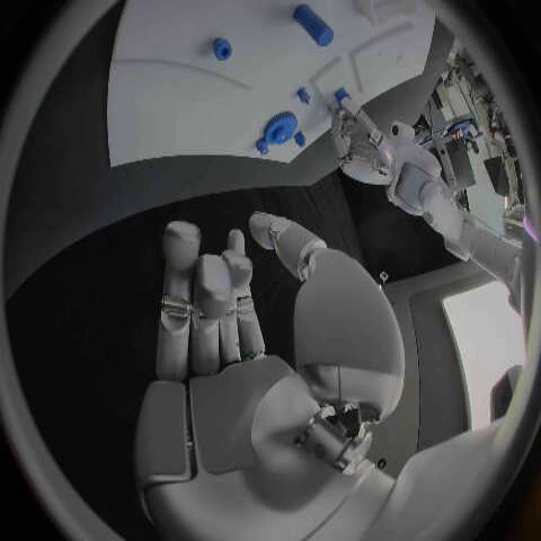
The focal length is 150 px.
[request] distance from camera to the surface at [228, 163]?
A) 11 in B) 6 in
[reply] A
[request] For this image, determine the depth of the surface at [180, 193].
A) 16 in B) 7 in C) 11 in
[reply] C
[request] Is the surface at [304, 175] more remote from the camera than the surface at [194, 144]?
A) No B) Yes
[reply] B
[request] Depth reading at the surface at [215, 171]?
A) 7 in B) 11 in
[reply] B
[request] So how far away from us is the surface at [245, 159] in this picture?
A) 11 in B) 5 in
[reply] A
[request] Compute the depth of the surface at [198, 148] in camera coordinates.
A) 4 in B) 14 in C) 7 in
[reply] C
[request] Can you measure the surface at [198, 148] to the surface at [215, 171]?
A) 4 in B) 2 in
[reply] A
